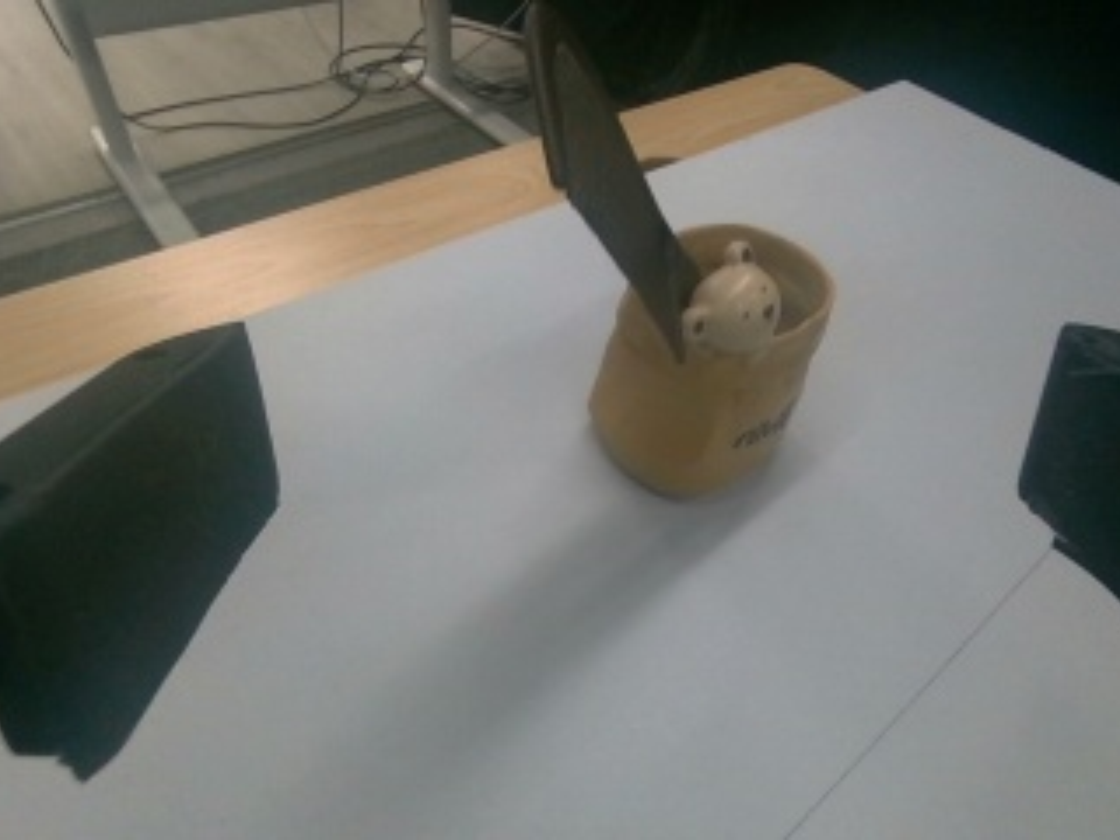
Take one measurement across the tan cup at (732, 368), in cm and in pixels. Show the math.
Physical span ~ 7.2 cm
Edge pixels: (616, 326), (800, 394)
Span in pixels = sqrt((800 - 616)**2 + (394 - 326)**2) = 196 px
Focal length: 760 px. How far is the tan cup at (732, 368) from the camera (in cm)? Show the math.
Depth = focal length * physical span / span in pixels = 760 * 7.2 / 196 = 27.9 cm
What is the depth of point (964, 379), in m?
0.368
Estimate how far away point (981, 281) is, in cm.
42.7
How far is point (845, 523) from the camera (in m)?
0.300
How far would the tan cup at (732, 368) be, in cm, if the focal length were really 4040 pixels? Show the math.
Depth = focal length * physical span / span in pixels = 4040 * 7.2 / 196 = 148.4 cm
